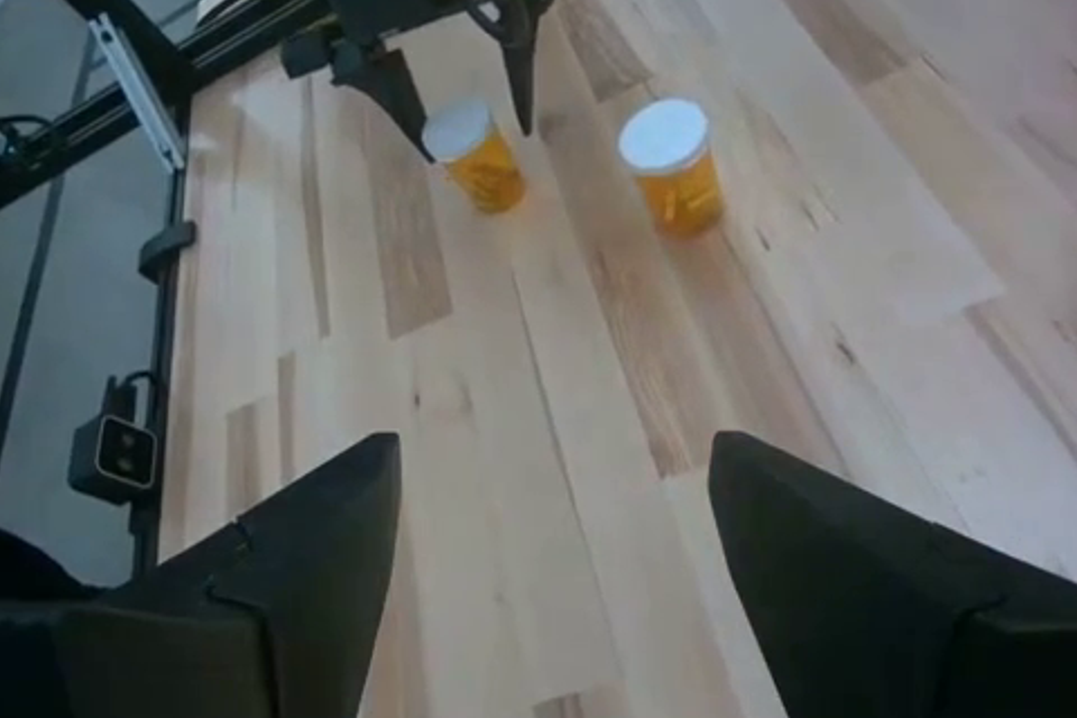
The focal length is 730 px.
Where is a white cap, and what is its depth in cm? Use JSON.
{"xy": [667, 131], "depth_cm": 36.6}
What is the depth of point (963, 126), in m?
0.37
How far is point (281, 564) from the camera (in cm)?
6.6
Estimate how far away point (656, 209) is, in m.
0.40
